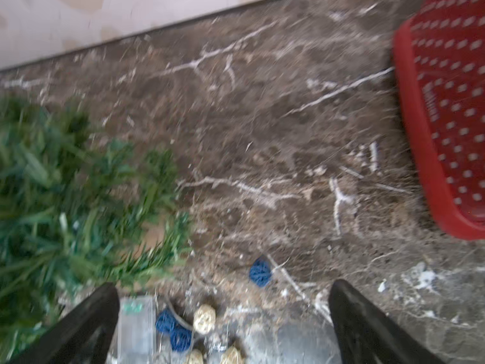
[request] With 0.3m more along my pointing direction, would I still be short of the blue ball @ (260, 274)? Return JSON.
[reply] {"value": false}
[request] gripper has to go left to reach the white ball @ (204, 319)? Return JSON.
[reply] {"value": true}
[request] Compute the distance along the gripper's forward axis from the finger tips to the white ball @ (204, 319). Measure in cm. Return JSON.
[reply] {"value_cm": 10.4}
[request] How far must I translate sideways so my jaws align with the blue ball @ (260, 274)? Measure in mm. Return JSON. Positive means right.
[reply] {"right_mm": 44}
